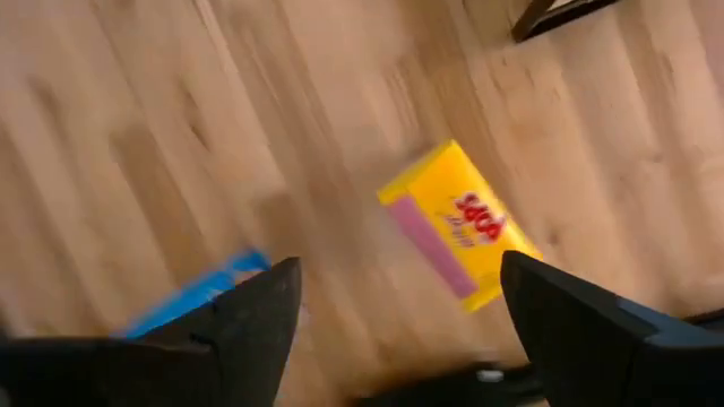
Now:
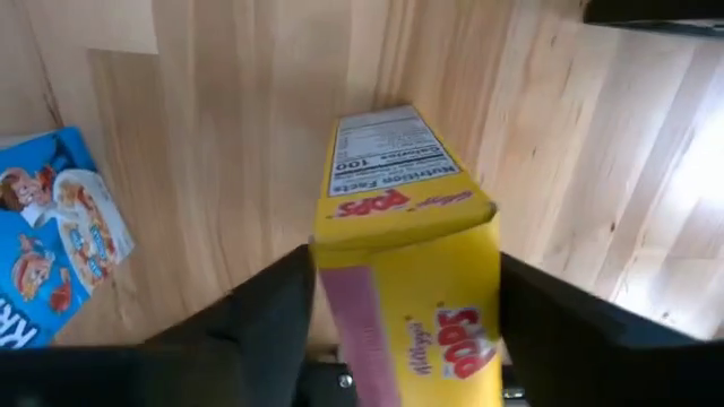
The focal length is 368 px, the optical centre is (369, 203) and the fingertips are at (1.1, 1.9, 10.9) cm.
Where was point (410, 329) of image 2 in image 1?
[445, 219]
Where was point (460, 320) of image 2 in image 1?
[469, 201]
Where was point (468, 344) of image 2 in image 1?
[484, 215]
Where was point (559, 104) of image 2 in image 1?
[537, 95]
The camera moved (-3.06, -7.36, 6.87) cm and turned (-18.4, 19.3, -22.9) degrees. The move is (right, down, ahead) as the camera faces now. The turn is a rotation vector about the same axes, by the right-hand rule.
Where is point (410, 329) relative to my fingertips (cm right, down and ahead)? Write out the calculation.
Match in image 1: (445, 219)
Lens distortion: small
With the camera's turn undone = (445, 219) rotated by (18.4, -19.3, 22.9) degrees = (334, 105)
Disparity in y = 105 - 329 = -224 px
Pixels from centre = 105 - 203 = -98 px
Depth = (focal length · move down - pixels from centre · move ahead) / disparity = (368 · (-7.36) - (-98) · 6.87) / (-224) = (-2708.48 - (-673.26)) / (-224) = -2035.22 / (-224) = 9.1 cm
Right of the camera = (x - centre x) · depth / focal length = (410 - 369) · 9.1 / 368 = 1.0 cm
Down from the camera = (y - centre y) · depth / focal length = (329 - 203) · 9.1 / 368 = 3.1 cm
From the fingertips = (right, down, depth) - fingertips = (1.0, 3.1, 9.1) - (1.1, 1.9, 10.9) = (-0.1, 1.2, -1.8) cm
If I closed now, would that point be between the fingertips? yes
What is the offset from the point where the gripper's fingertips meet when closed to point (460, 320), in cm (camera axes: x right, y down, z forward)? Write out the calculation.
Match in image 1: (469, 201)
Lens distortion: small
With the camera's turn undone = (469, 201) rotated by (18.4, -19.3, 22.9) degrees = (363, 98)
Disparity in y = 98 - 320 = -222 px
Pixels from centre = 98 - 203 = -105 px
Depth = (focal length · move down - pixels from centre · move ahead) / disparity = (368 · (-7.36) - (-105) · 6.87) / (-222) = (-2708.48 - (-721.35)) / (-222) = -1987.13 / (-222) = 9.0 cm
Right of the camera = (x - centre x) · depth / focal length = (460 - 369) · 9.0 / 368 = 2.2 cm
Down from the camera = (y - centre y) · depth / focal length = (320 - 203) · 9.0 / 368 = 2.9 cm
From the fingertips = (right, down, depth) - fingertips = (2.2, 2.9, 9.0) - (1.1, 1.9, 10.9) = (1.1, 1.0, -1.9) cm
If I closed now, would that point be between the fingertips? yes
